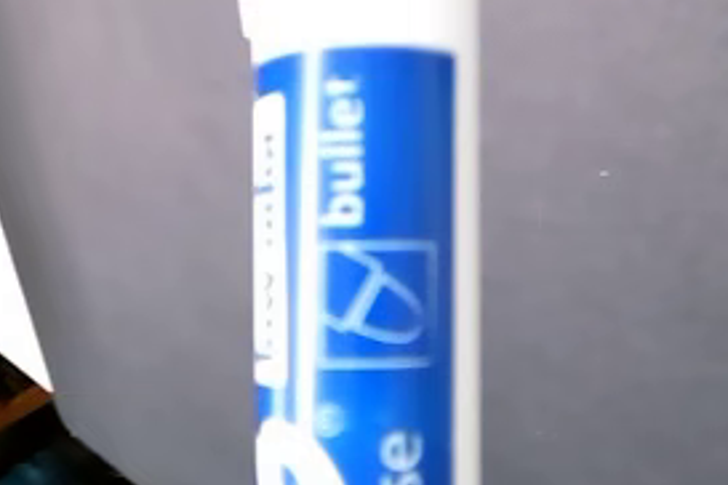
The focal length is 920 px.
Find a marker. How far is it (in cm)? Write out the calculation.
Position in the image: (356, 342)
Edge pixels: (253, 330), (477, 330)
Apparent span = 477 - 253 = 224 px
Actual span ≈ 2.0 cm
Distance from the camera = focal length × actual span / apparent span = 920 × 2.0 / 224 = 8.2 cm
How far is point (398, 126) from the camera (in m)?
0.080
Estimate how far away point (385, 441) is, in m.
0.080
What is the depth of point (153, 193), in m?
0.268
